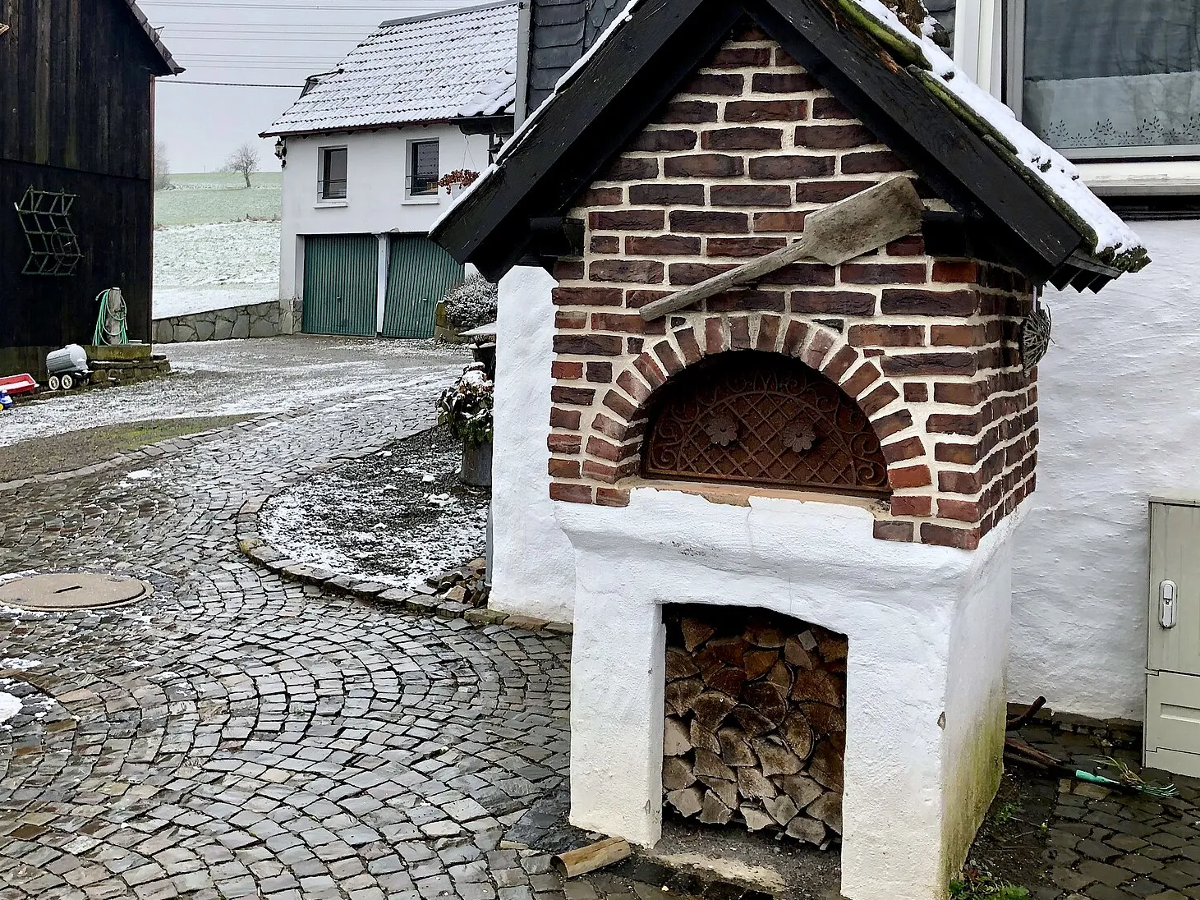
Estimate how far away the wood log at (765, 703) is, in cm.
421.9
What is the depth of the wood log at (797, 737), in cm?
416.0
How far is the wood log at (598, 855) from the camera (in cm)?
402.7
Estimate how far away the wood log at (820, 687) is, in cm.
414.5
